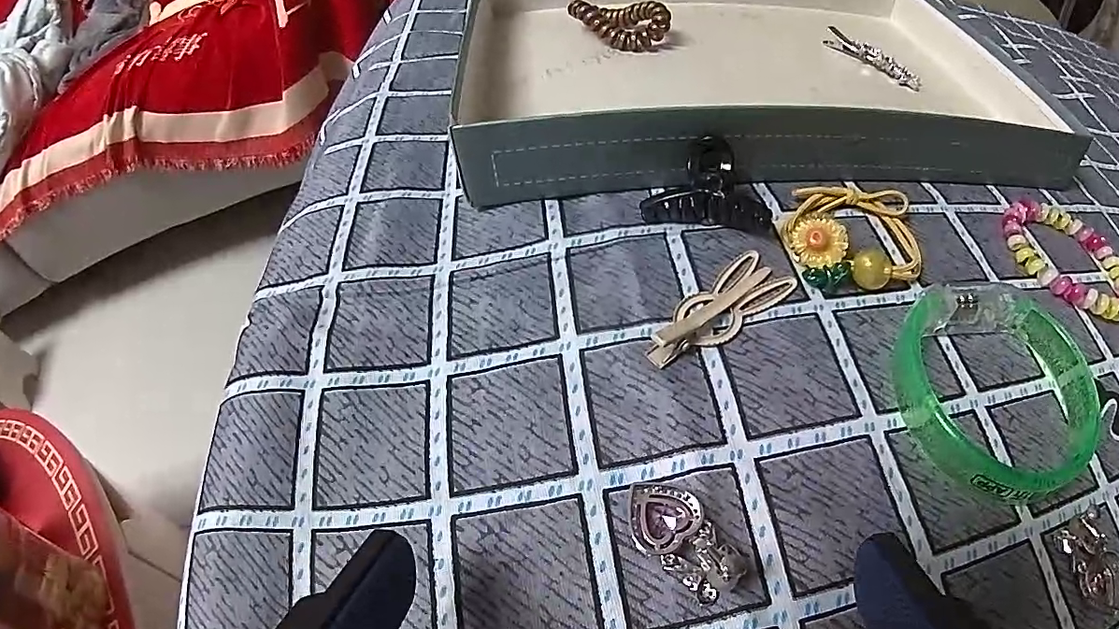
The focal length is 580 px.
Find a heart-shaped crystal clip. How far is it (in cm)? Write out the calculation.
Location: (677, 535)
Edge pixels: (659, 558), (707, 515)
Span in the image = √((707 - 659)² + (558 - 515)²) = 64 px
Actual span ≈ 1.5 cm
Distance = focal length · actual span / span in the image = 580 · 1.5 / 64 = 13.6 cm
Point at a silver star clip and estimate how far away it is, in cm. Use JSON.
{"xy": [875, 57], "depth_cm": 27.5}
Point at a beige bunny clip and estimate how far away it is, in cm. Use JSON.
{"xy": [721, 312], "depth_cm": 17.3}
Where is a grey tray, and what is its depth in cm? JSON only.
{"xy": [767, 149], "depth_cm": 19.6}
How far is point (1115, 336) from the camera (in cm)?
17.3
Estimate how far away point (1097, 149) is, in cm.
26.3
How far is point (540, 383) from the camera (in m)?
0.16
